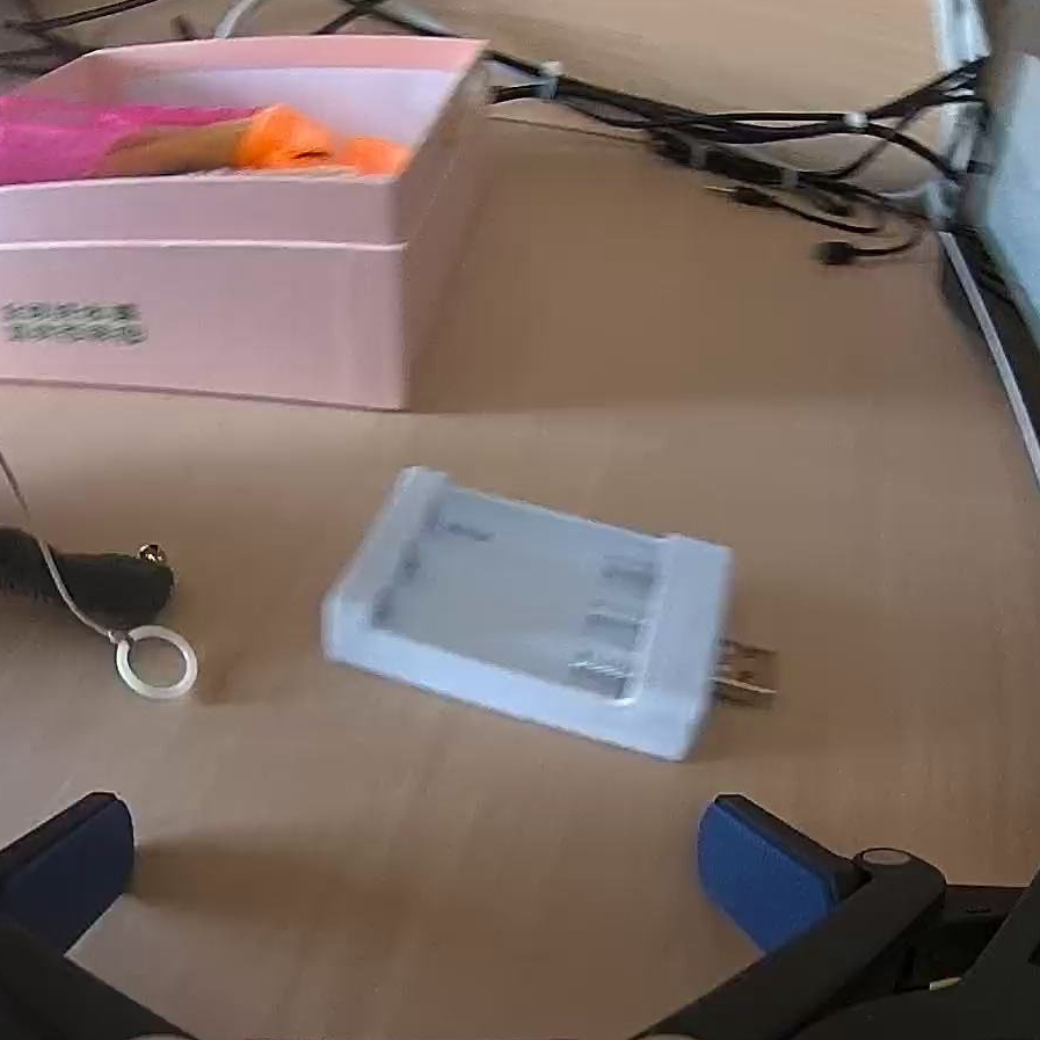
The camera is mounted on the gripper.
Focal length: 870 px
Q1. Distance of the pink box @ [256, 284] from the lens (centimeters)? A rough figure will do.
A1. 21 cm, roughly.

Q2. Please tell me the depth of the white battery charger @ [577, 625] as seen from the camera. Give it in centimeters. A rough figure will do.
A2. The depth is 17 cm.

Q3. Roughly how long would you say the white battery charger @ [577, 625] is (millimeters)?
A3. Best guess, 76 mm.

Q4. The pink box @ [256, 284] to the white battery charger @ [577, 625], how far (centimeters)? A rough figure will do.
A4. ~12 cm

